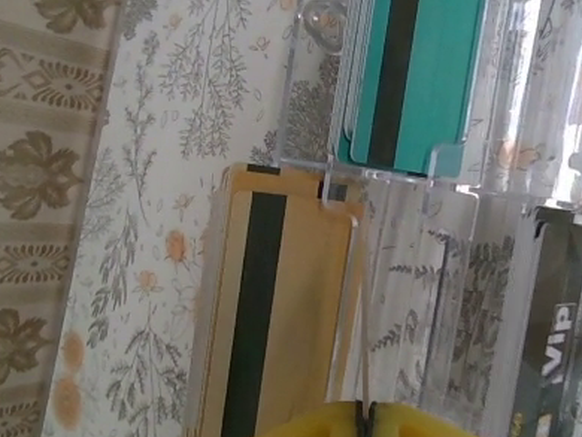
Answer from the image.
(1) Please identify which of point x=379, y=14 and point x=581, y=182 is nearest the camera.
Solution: Point x=379, y=14
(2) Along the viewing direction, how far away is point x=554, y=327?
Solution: 7.7 in
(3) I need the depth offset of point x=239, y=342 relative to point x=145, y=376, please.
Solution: -8.3 in
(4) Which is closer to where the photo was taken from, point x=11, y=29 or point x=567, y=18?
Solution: Point x=567, y=18
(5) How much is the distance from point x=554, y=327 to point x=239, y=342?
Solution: 4.3 in
